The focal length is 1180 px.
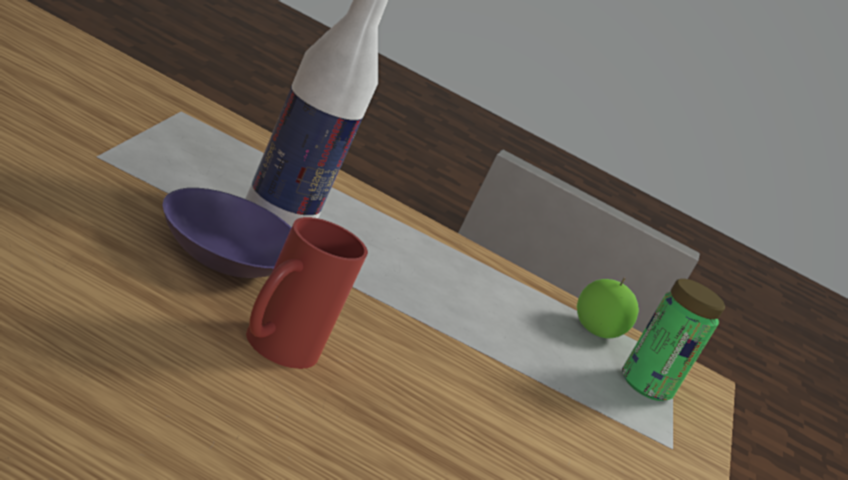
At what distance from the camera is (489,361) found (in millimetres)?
1165

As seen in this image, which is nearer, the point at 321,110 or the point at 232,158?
the point at 321,110

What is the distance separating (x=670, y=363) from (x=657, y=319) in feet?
0.155

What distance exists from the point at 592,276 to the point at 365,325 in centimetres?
286.6

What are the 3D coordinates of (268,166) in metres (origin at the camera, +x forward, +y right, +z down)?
(1.166, -0.153, -0.072)

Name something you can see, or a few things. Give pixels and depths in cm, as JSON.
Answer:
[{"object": "mug", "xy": [305, 292], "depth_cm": 96.5}]

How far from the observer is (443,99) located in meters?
5.630

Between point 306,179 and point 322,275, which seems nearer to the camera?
point 322,275

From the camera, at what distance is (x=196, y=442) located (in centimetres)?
85.0

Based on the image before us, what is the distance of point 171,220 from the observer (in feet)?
3.485

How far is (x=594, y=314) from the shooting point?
130.4 centimetres

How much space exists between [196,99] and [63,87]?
0.613 ft

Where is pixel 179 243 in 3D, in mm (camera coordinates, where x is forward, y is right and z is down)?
(1072, -222, 3)

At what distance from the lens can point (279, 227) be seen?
3.810 feet

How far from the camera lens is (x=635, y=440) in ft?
3.771

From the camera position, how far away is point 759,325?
468.8 cm

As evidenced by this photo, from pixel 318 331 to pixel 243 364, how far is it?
6.8cm

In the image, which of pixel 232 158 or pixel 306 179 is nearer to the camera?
pixel 306 179
